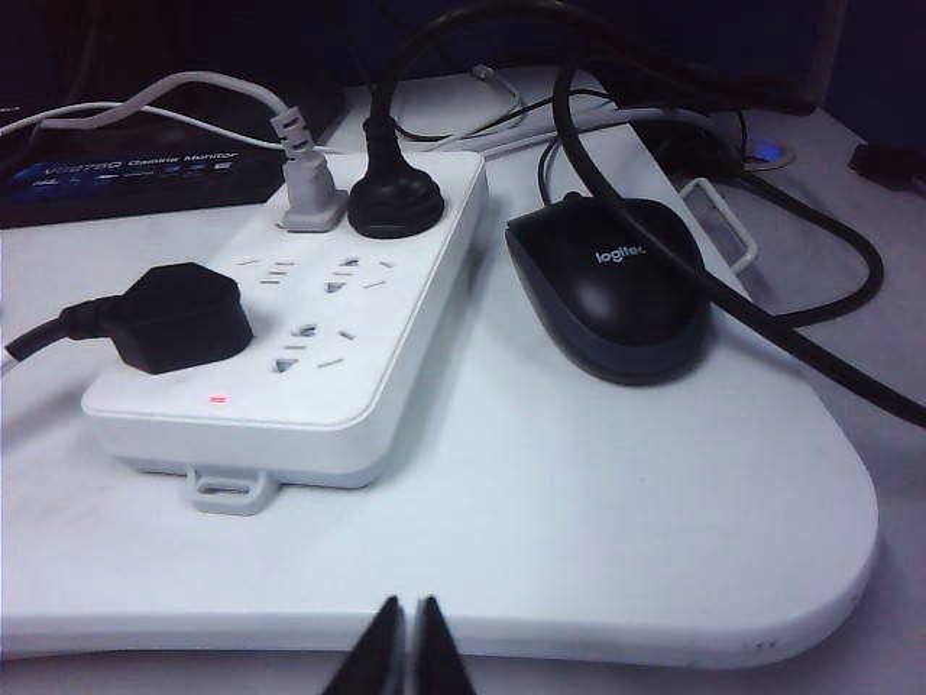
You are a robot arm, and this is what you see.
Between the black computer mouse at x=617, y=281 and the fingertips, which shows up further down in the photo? In the photo, the fingertips appear further down.
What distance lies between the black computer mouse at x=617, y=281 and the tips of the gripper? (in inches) My estimate: 5.7 inches.
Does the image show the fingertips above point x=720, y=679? Yes.
